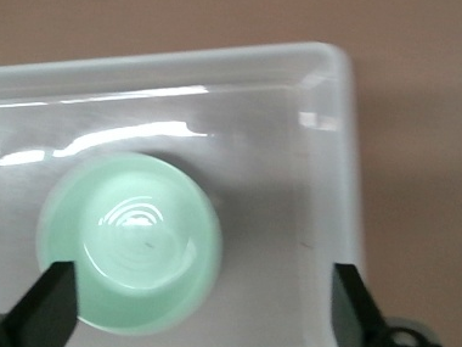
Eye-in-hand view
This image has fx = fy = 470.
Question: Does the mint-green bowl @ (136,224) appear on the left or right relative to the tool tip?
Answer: left

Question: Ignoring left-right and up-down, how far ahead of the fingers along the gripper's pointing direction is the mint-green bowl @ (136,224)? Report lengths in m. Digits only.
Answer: 0.198

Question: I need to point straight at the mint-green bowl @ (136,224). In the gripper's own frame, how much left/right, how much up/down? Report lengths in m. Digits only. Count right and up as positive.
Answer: -0.065, -0.038

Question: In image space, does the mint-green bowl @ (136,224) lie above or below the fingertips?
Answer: above

